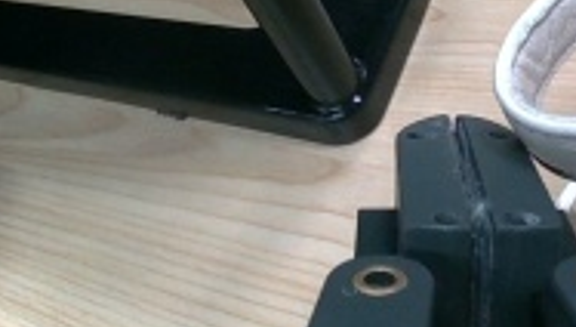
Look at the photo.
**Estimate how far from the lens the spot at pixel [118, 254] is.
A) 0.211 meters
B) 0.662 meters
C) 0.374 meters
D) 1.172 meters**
A)

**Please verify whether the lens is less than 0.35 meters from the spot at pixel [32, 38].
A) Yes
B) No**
A)

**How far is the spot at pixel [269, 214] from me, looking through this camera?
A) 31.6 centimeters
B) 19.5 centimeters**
B)

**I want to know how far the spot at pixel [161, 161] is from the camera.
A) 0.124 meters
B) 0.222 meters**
B)

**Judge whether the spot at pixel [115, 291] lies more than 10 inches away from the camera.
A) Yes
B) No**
B)

